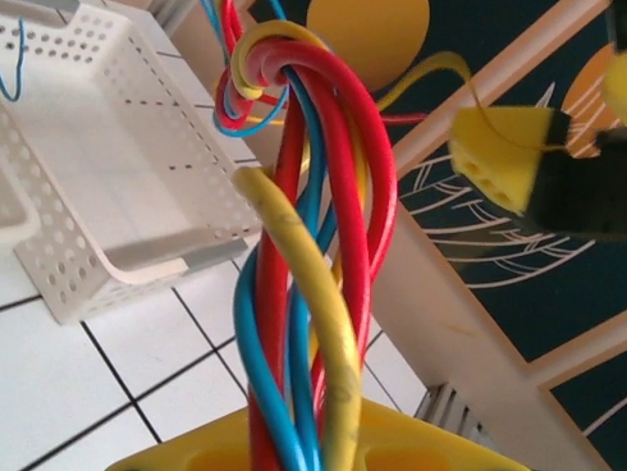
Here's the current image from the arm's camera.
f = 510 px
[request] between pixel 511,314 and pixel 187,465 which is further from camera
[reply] pixel 511,314
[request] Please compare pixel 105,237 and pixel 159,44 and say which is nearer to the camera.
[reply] pixel 105,237
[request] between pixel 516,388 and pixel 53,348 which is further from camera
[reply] pixel 516,388
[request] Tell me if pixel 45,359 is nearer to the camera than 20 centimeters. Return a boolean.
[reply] False
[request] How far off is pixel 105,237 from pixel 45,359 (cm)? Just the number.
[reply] 12.9
